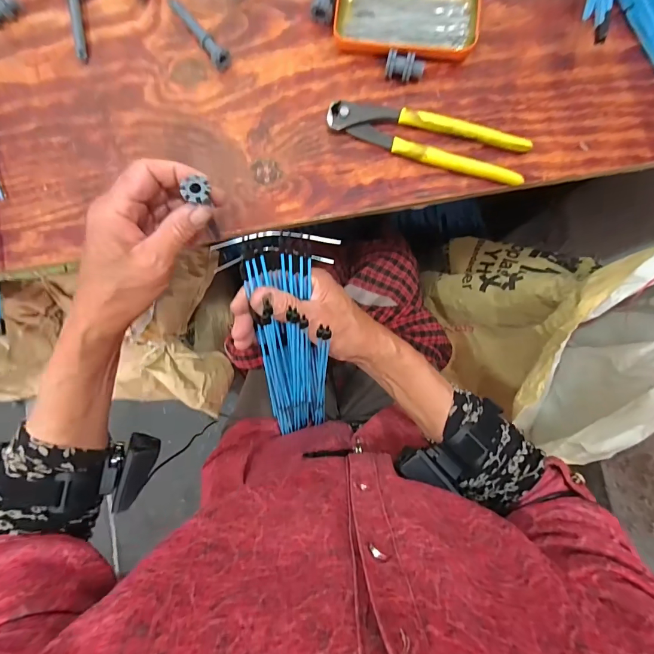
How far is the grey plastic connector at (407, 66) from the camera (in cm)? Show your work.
Opposite edges: (384, 66), (425, 66)
Physical size across the view ≈ 4.1 cm
Apparent size = 425 - 384 = 41 px
Focal length ≈ 370 px
Depth = focal length * physical size / apparent size = 370 * 4.1 / 41 = 37.0 cm
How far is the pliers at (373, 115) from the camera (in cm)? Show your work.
Opposite edges: (326, 120), (522, 175)
Physical size across the view ≈ 20.6 cm
Apparent size = sqrt((522 - 326)^2 + (175 - 120)^2) = 204 px
Depth = focal length * physical size / apparent size = 370 * 20.6 / 204 = 37.4 cm
